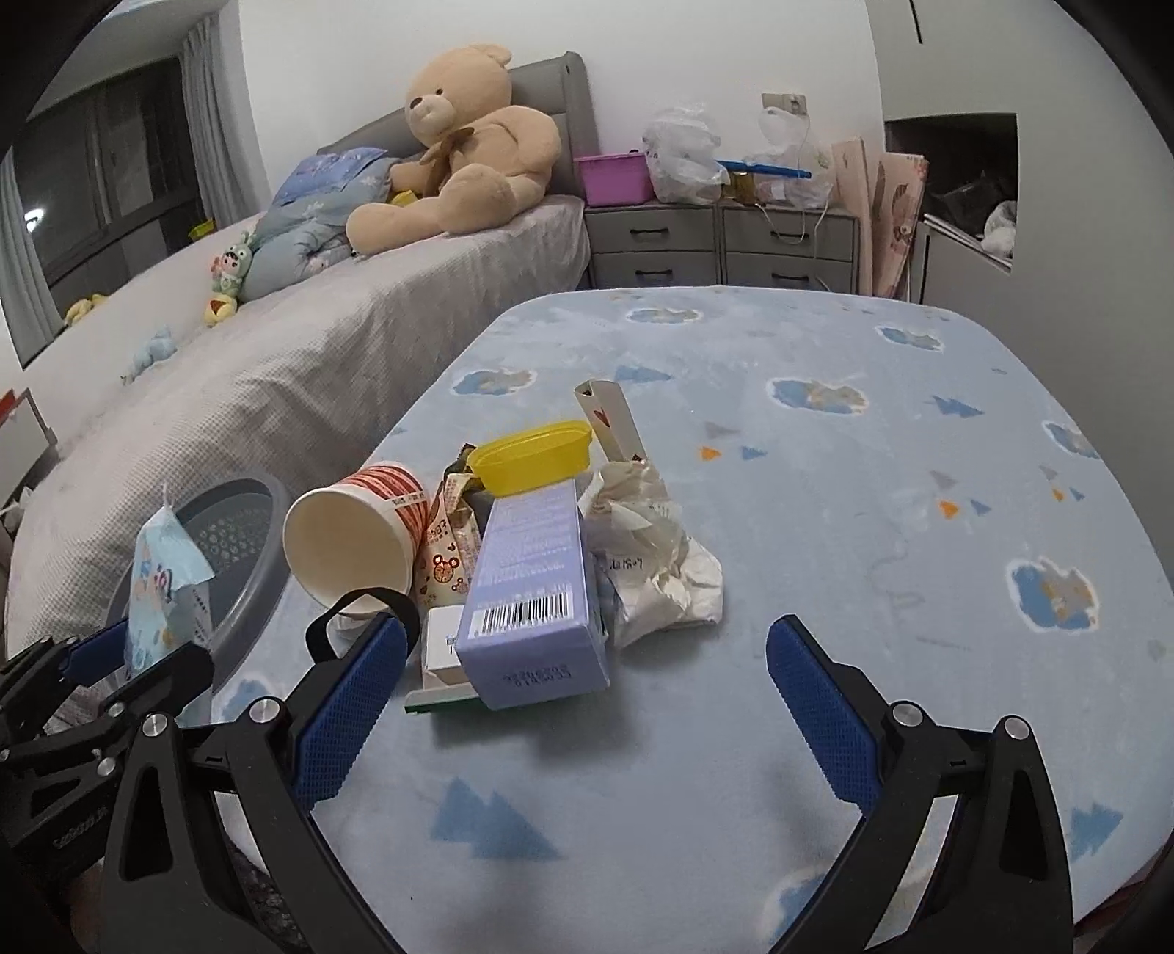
Prompt: In a left-right mirrored copy of this photo, which side shows the cloud-print cover at (844, 456), right or left?
Response: left

Prompt: If a tool must reach the paper cup at (353, 536) from the side not facing the yellow lid at (533, 456), is that right or left, from the camera's view?
Response: left

Prompt: Moving the paper cup at (353, 536) the least distance sideways to touch a side border, which border, right or left, would it touch?
Response: left

Prompt: If the gripper is at the image centre, which way, left or right, must it move in the image to get away from the basket at (243, 529)?
Response: right

